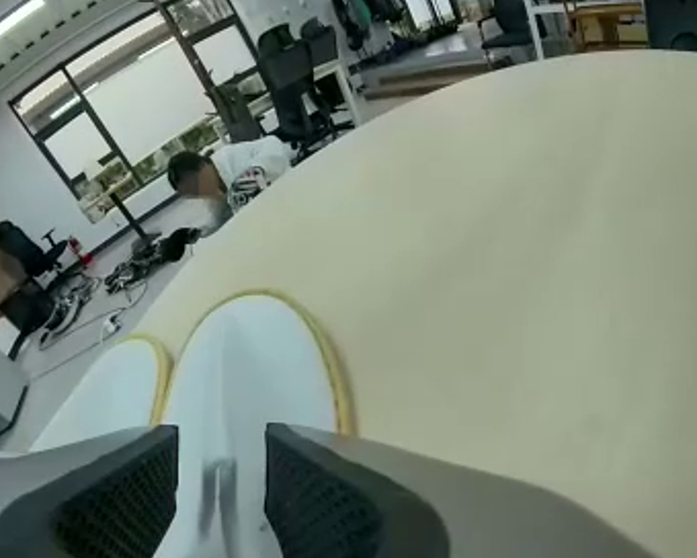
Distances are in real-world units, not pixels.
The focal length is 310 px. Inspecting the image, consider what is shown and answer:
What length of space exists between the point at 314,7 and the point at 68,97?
3698mm

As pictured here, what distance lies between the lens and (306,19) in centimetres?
362.6

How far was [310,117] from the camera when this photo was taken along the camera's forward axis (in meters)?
2.168

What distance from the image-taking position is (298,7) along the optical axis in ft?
11.411

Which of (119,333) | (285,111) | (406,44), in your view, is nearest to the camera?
(119,333)

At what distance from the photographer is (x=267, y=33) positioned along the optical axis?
1742 millimetres

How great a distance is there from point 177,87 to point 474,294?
4.875m

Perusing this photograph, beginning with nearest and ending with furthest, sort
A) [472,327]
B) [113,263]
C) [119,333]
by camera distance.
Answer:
[472,327] → [119,333] → [113,263]

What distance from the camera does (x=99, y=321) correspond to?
1.813 meters

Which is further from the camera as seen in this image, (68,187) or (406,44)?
(406,44)

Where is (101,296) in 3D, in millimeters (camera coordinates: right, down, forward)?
(-2098, 173, 2118)

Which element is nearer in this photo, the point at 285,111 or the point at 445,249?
the point at 445,249

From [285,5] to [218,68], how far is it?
1.308 m

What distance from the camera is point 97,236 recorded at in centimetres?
335.0

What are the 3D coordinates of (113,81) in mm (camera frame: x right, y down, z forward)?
(-2901, -2776, 2917)

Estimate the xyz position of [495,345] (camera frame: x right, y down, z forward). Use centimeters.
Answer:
(6.5, 2.8, 14.3)

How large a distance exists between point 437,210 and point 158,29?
5033 millimetres

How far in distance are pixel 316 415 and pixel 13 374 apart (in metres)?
2.618

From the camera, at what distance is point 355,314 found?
178 millimetres

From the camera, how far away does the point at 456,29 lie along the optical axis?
5.329 meters

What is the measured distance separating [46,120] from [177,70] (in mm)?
2011

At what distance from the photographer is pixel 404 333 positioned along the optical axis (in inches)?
6.32

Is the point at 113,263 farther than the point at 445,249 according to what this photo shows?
Yes
